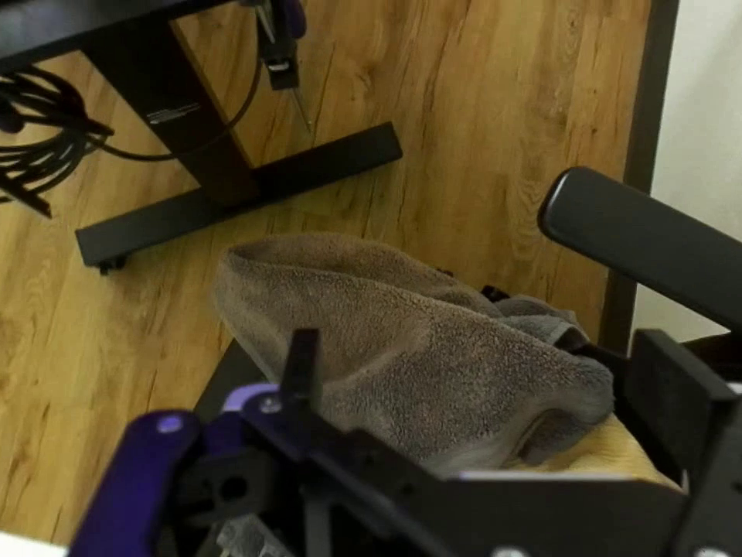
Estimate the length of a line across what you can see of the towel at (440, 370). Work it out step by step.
Actual size ≈ 38.2 cm
Endpoints: (214, 289), (594, 425)
Size in the image = √((594 − 214)² + (425 − 289)²) = 404 px
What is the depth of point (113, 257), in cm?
99.6
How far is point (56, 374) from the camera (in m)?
1.038
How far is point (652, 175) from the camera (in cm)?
102.8
